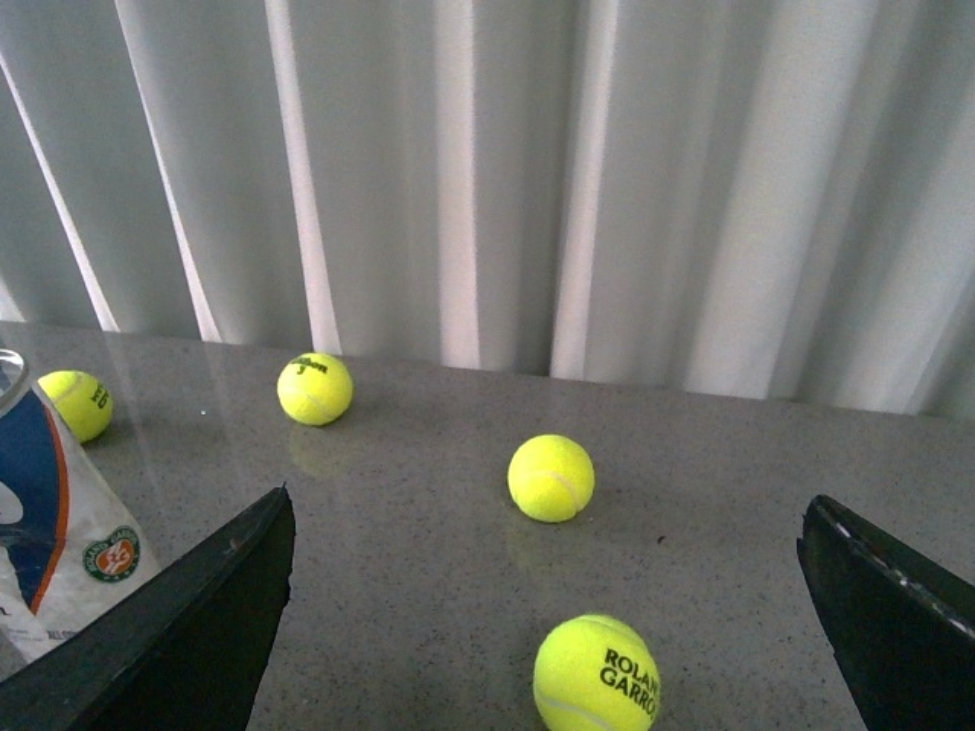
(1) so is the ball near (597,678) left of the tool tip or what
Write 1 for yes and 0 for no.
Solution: 0
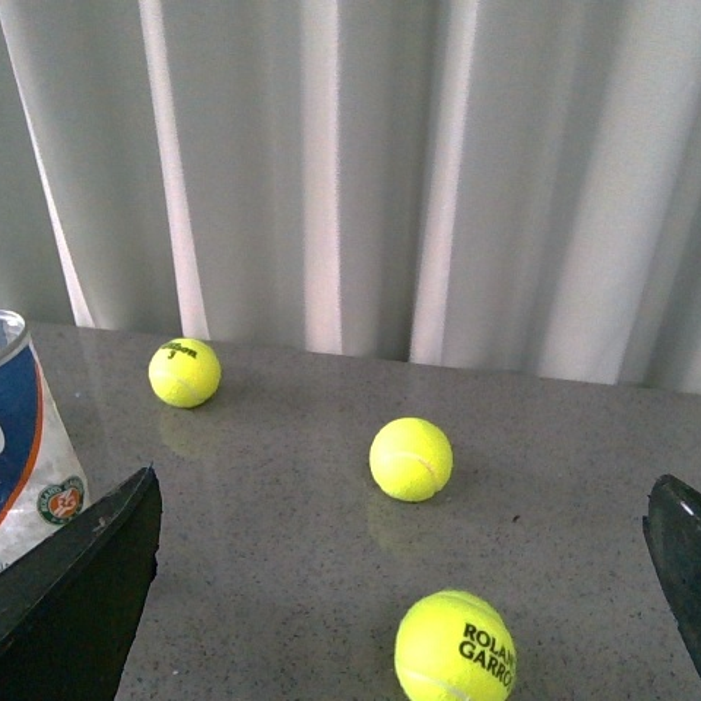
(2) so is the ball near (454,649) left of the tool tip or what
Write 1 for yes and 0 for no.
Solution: 0
